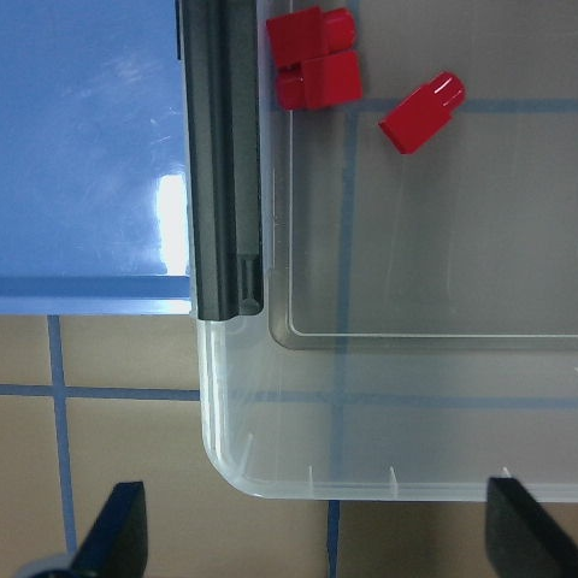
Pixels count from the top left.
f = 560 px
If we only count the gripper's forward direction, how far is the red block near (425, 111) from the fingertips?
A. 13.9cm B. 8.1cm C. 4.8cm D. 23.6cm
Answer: D.
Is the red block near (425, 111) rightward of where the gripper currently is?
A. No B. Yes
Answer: B.
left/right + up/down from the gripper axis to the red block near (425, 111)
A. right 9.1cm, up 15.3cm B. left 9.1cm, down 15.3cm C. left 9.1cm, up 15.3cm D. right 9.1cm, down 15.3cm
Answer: A.
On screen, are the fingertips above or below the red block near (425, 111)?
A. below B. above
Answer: A.
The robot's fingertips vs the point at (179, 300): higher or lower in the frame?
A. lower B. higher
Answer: A.
